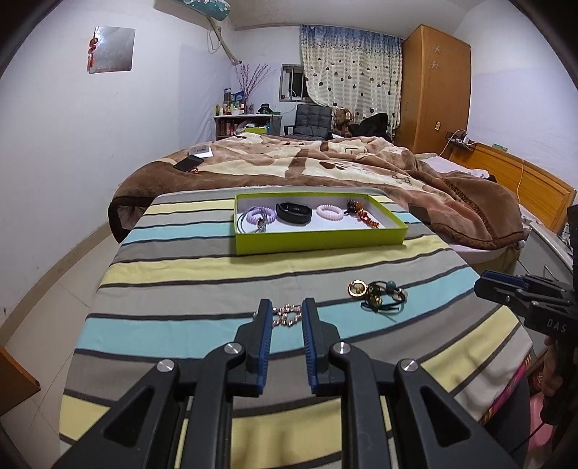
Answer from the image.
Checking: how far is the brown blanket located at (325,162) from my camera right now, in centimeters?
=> Estimated at 97.6cm.
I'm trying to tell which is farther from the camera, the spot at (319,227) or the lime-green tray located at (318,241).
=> The more distant is the spot at (319,227).
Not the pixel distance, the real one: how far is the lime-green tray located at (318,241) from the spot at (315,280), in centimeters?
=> 6.6cm or so.
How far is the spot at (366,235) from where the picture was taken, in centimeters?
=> It's 31.8cm away.
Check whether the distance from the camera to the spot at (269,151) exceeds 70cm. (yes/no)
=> yes
